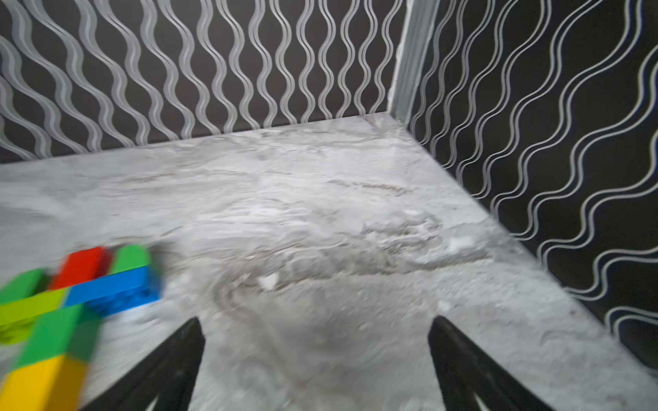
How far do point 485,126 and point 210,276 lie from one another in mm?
423

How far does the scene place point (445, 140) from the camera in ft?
1.417

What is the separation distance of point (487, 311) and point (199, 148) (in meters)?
0.461

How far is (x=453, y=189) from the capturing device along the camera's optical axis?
341 millimetres

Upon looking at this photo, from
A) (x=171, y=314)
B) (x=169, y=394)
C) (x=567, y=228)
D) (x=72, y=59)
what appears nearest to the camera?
(x=169, y=394)

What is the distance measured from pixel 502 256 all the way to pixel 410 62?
15.17 inches

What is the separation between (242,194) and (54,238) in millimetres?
222

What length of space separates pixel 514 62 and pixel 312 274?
35.6cm

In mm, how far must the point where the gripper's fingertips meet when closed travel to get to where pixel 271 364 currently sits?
134

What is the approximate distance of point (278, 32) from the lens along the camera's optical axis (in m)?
0.407

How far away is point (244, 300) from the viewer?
23.1 cm

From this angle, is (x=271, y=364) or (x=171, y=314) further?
(x=171, y=314)

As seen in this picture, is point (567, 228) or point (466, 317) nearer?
point (466, 317)

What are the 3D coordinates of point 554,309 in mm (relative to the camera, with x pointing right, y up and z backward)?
(231, -99, -225)

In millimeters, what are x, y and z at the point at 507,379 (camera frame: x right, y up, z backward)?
(52, -46, -63)

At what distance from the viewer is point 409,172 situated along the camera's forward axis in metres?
0.368

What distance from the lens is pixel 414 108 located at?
506mm

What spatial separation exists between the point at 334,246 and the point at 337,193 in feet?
0.286

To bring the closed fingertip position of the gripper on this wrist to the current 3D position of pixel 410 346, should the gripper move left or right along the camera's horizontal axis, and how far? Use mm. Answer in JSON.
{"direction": "right", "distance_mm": 81}

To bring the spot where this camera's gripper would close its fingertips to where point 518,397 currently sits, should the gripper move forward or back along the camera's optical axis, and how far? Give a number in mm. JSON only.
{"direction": "back", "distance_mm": 36}

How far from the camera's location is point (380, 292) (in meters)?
0.237

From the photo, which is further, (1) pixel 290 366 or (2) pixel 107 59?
(2) pixel 107 59

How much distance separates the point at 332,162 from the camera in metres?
0.385

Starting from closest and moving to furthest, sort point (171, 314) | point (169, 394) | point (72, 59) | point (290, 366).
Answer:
1. point (169, 394)
2. point (290, 366)
3. point (171, 314)
4. point (72, 59)

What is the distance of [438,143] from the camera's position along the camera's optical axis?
45.2 cm

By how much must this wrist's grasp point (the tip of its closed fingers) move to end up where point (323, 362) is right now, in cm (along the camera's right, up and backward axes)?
(0.3, -7.7, -10.1)

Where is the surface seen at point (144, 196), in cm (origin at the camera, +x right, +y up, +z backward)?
(-24.8, 0.6, -32.9)
